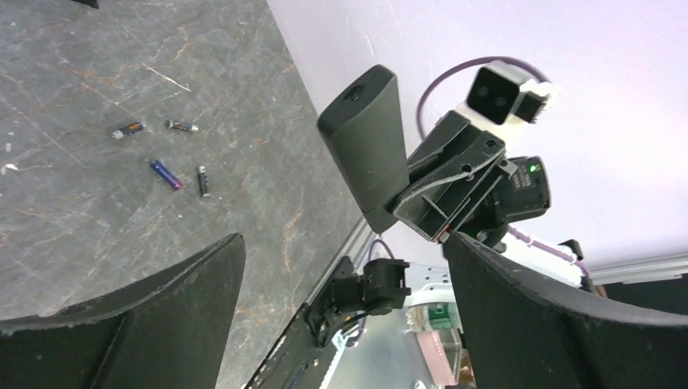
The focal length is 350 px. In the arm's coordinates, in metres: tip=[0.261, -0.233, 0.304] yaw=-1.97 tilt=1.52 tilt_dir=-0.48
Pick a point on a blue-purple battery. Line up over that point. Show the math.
Blue-purple battery: at (156, 165)
Where the gripper would land: (40, 330)
Error right in the picture ≈ 0.033 m
Error up in the picture ≈ 0.191 m
Picture right, in the arm's axes = (cos(yaw), sin(yaw)) = (cos(-1.97), sin(-1.97)) = (-0.389, -0.921)
Picture up, in the arm's axes = (-sin(yaw), cos(yaw)) = (0.921, -0.389)
Move = error right · picture right + error up · picture up = 0.033 · (-0.389, -0.921) + 0.191 · (0.921, -0.389) = (0.163, -0.105) m
Target = tip + move = (0.261, -0.233) + (0.163, -0.105) = (0.424, -0.338) m
Length of the move = √(0.163² + (-0.105)²) = 0.194 m
Already lined up (within 0.02 m)? 0.194 ≥ 0.02, so no
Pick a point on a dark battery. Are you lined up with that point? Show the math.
Dark battery: at (135, 127)
Where the gripper would land: (40, 330)
Error right in the picture ≈ -0.004 m
Error up in the picture ≈ 0.220 m
Picture right, in the arm's axes = (cos(yaw), sin(yaw)) = (cos(-1.97), sin(-1.97)) = (-0.389, -0.921)
Picture up, in the arm's axes = (-sin(yaw), cos(yaw)) = (0.921, -0.389)
Move = error right · picture right + error up · picture up = -0.004 · (-0.389, -0.921) + 0.220 · (0.921, -0.389) = (0.204, -0.082) m
Target = tip + move = (0.261, -0.233) + (0.204, -0.082) = (0.465, -0.315) m
Length of the move = √(0.204² + (-0.082)²) = 0.220 m
Lined up (within 0.02 m)? 0.220 ≥ 0.02, so no
